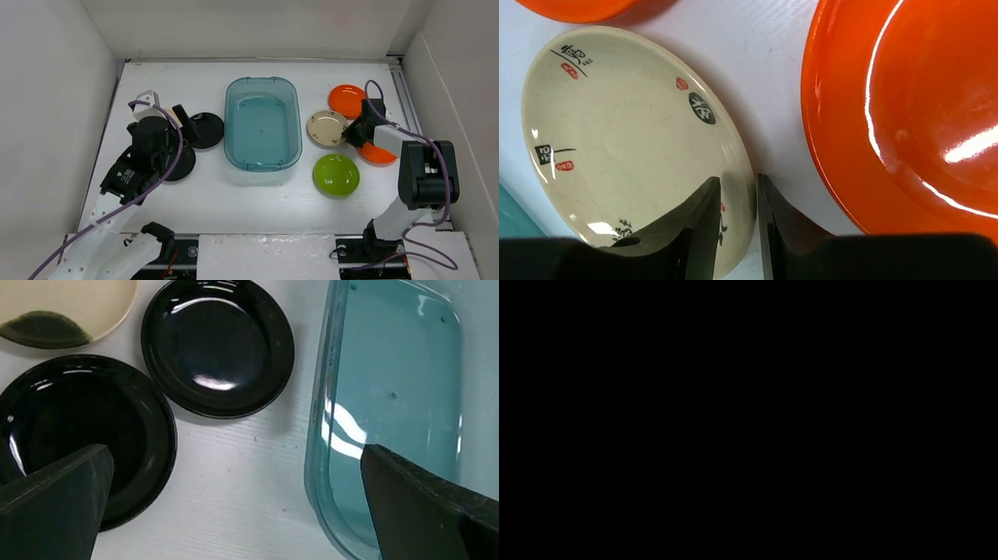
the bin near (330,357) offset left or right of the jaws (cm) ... 7 to the right
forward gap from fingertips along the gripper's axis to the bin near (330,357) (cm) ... 18
